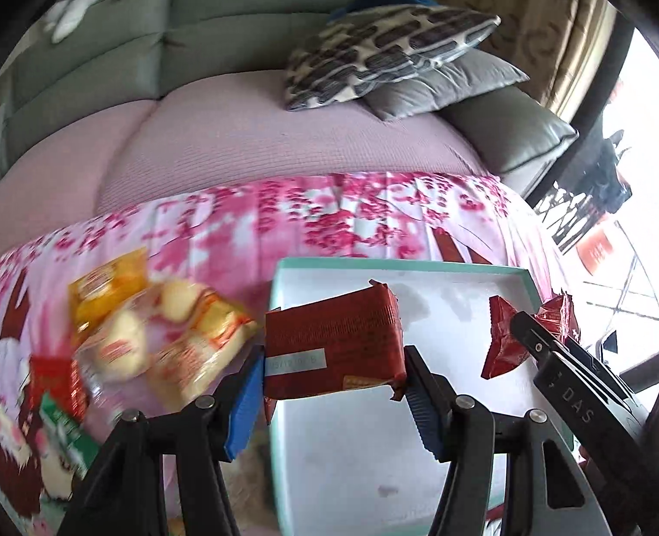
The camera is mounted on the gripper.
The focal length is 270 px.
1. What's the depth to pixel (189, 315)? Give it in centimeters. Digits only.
19.6
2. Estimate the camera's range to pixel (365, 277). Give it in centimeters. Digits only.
24.3
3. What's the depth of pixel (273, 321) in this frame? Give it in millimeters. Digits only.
121
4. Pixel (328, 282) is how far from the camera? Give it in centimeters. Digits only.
24.1
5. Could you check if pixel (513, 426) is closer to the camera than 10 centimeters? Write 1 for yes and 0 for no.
1
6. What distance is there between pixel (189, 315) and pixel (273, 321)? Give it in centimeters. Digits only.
11.8
